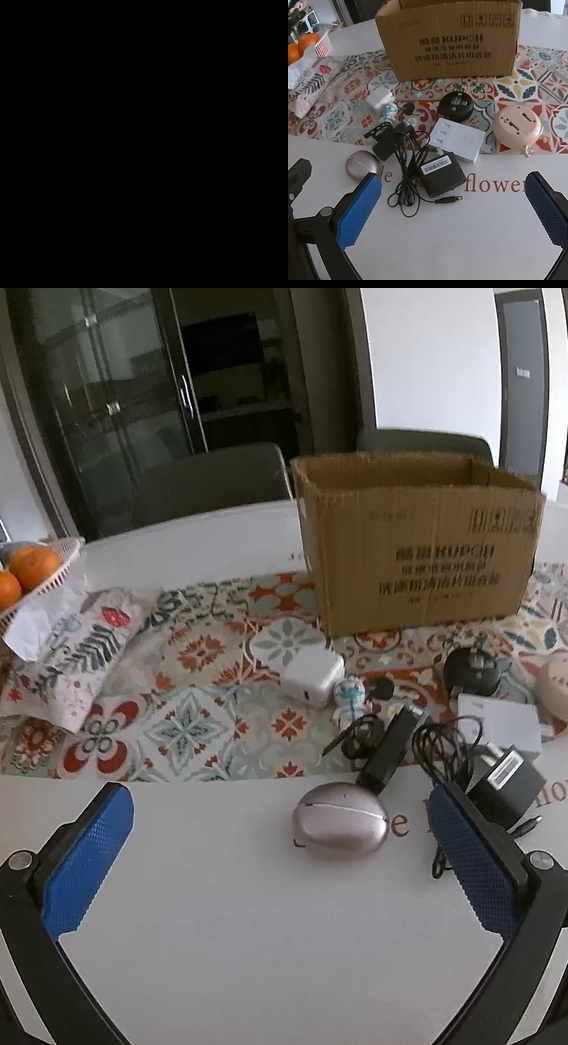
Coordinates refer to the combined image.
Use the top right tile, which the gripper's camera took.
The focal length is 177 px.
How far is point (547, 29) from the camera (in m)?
0.443
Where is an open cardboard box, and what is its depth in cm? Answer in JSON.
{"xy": [450, 35], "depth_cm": 25.0}
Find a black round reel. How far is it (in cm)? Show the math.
Location: (455, 105)
Edges: (440, 101), (472, 111)
Size in pixels = sqrt((472 - 440)^2 + (111 - 101)^2) = 34 px
Real size: about 5.5 cm
Depth = focal length * real size / size in pixels = 177 * 5.5 / 34 = 28.6 cm
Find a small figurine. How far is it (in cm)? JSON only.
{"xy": [389, 112], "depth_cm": 28.3}
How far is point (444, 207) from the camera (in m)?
0.214
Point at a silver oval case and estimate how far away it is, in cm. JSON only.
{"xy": [361, 168], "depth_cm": 22.4}
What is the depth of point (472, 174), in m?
0.236
